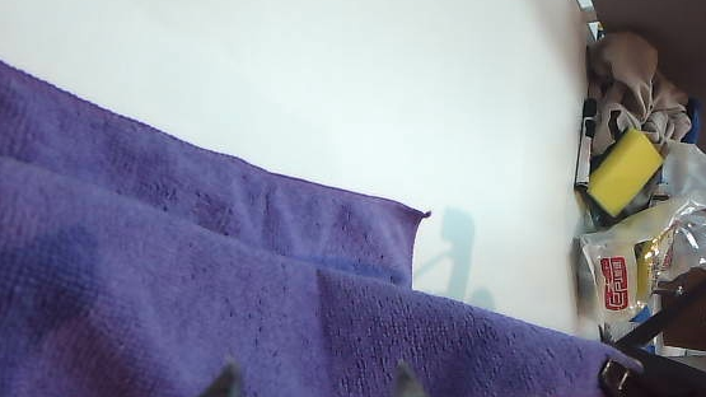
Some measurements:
Q1. Tell me how long the yellow sponge at (632, 163) is, end to end. Tell me briefly.
A1. Approximately 10.4 cm.

Q2. Which one is closer to the lens, the yellow sponge at (632, 163) or the cloth at (13, 115), in this image? Tell me briefly.
A2. The nearer one is the cloth.

Q3. what's the real distance the yellow sponge at (632, 163) to the cloth at (13, 115)
Tell me briefly.
A3. Around 75.0 cm, point to point.

